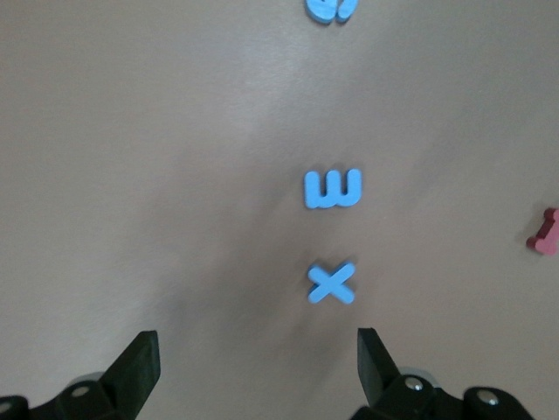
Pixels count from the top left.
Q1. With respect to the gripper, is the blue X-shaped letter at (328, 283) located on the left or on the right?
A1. right

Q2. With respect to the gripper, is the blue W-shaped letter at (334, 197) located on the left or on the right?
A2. right

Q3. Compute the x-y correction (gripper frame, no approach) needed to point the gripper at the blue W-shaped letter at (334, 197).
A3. right by 4.6 centimetres, up by 6.2 centimetres

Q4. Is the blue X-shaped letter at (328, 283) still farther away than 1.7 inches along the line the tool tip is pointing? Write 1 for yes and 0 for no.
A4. 1

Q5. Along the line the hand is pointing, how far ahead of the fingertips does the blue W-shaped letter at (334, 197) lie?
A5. 6.5 centimetres

